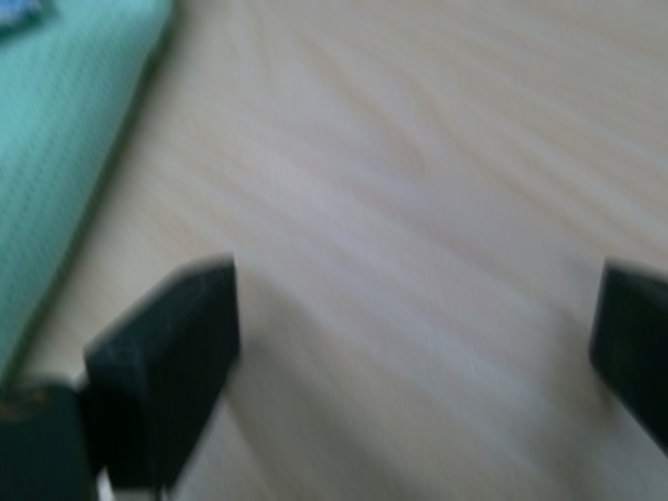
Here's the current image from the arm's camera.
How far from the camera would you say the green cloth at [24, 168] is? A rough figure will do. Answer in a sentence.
It's roughly 4 inches from the lens.
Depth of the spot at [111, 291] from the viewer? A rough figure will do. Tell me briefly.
Somewhere near 5 inches.
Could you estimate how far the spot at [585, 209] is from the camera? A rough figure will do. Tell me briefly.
Depth: 5 inches.
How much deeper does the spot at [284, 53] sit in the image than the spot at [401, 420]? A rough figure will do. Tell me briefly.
by 2 inches
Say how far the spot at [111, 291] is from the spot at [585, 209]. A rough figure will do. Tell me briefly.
Around 5 inches, point to point.
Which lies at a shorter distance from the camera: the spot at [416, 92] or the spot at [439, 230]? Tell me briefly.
The spot at [439, 230], by the look of it.
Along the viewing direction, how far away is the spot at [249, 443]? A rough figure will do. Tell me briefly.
Close to 4 inches.
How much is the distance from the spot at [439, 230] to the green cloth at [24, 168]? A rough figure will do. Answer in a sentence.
It comes to 4 inches.
